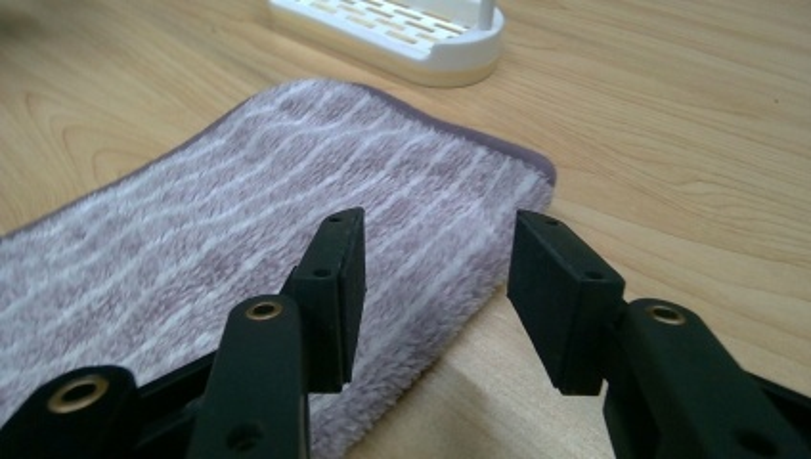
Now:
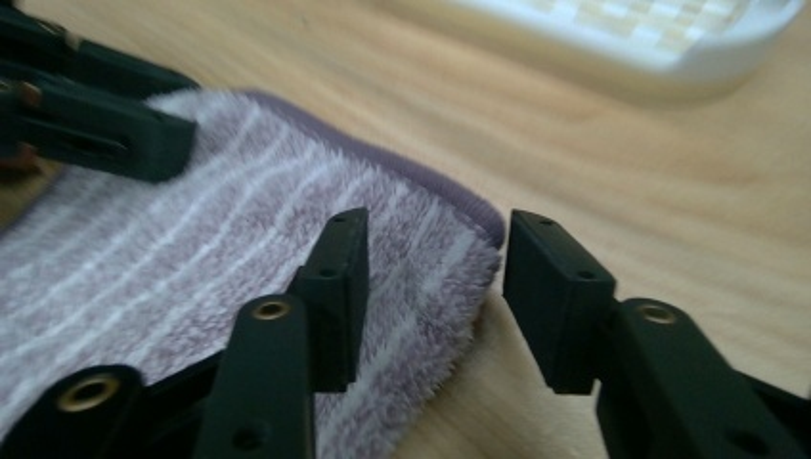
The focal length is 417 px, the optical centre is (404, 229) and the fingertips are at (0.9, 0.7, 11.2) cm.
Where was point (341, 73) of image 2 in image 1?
[228, 59]
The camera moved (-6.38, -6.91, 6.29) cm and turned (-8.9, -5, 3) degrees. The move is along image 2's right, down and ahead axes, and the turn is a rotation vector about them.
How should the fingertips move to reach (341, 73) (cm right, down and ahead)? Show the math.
In image 1: (228, 59)
Lens distortion: small
Corrected for the turn = (228, 59) rotated by (8.9, 5, -3) degrees = (247, -5)
Shift in x = 247 − 341 = -94 px
Pixels from centre = 247 − 404 = -157 px
Depth = (focal length × move right − pixels from centre × move ahead) ÷ shift = (417 × (-6.38) − (-157) × 6.29) ÷ (-94) = (-2660.46 − (-987.53)) ÷ (-94) = -1672.93 ÷ (-94) = 17.8 cm
Right of the camera = (x − centre x) × depth ÷ focal length = (341 − 404) × 17.8 ÷ 417 = -2.7 cm
Down from the camera = (y − centre y) × depth ÷ focal length = (73 − 229) × 17.8 ÷ 417 = -6.7 cm
From the fingertips = (right, down, depth) − fingertips = (-2.7, -6.7, 17.8) − (0.9, 0.7, 11.2) = (-3.6, -7.4, 6.6) cm
Between the fingers? no
